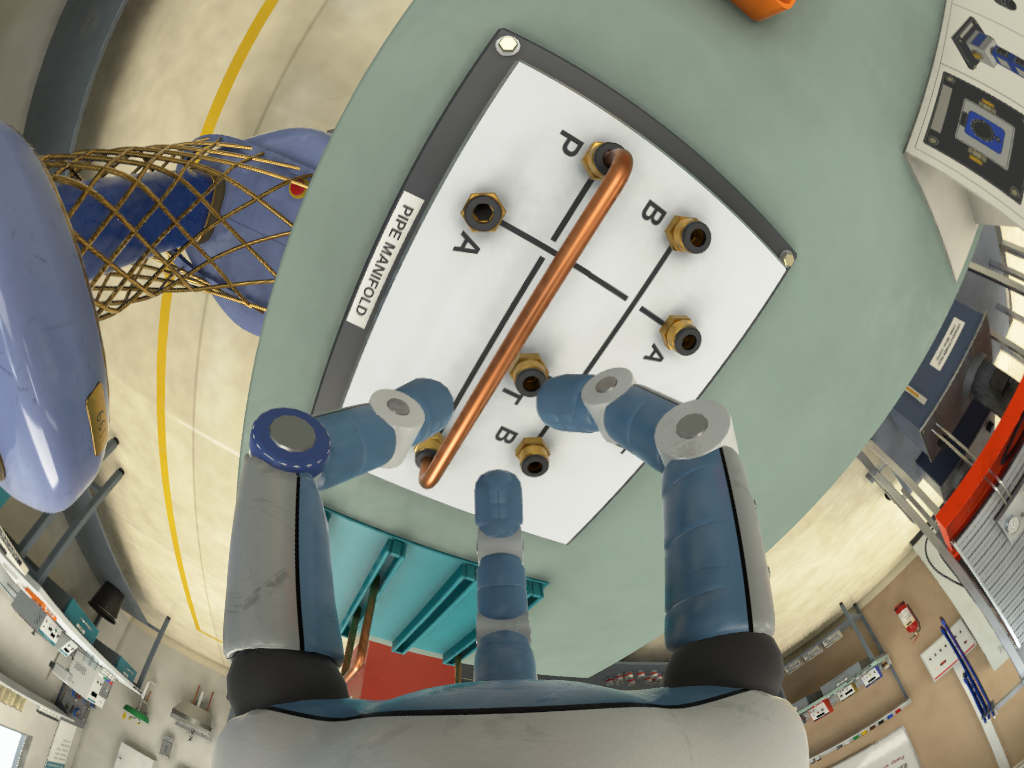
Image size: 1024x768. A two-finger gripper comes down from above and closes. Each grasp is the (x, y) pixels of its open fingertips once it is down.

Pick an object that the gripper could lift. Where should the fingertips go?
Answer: [[497, 456], [567, 445]]

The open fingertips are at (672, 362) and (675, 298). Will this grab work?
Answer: Yes

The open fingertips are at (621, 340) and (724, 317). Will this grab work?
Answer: Yes

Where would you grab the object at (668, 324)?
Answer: [[651, 360], [698, 302]]

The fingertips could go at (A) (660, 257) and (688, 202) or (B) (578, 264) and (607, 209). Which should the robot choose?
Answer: A

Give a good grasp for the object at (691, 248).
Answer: [[673, 270], [691, 196]]

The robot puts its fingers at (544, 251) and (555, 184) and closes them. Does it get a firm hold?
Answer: No

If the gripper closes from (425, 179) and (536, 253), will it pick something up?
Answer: No

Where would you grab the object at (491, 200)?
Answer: [[453, 265], [517, 159]]

